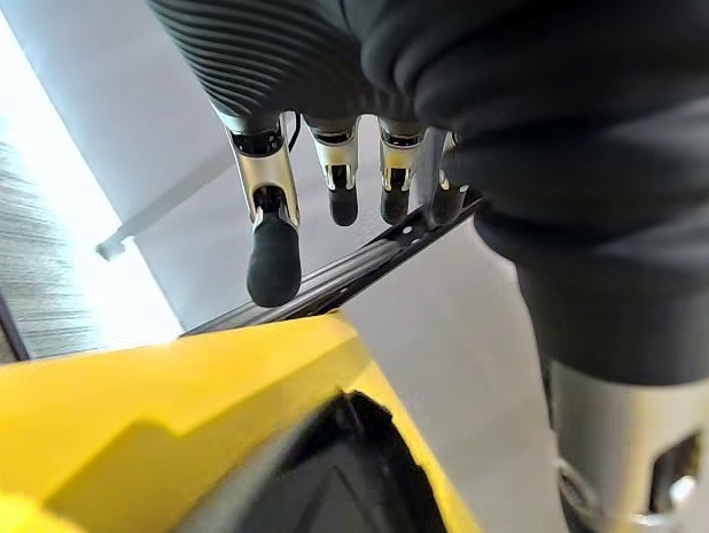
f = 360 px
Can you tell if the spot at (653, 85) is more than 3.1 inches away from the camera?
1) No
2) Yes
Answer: 1) No
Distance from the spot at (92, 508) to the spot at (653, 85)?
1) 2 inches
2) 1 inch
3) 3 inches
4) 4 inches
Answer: 4) 4 inches
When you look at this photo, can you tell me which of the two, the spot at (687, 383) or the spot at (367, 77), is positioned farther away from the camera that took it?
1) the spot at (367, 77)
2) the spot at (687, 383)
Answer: 1) the spot at (367, 77)
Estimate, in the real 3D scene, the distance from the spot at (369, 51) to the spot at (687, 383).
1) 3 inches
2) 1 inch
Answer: 1) 3 inches
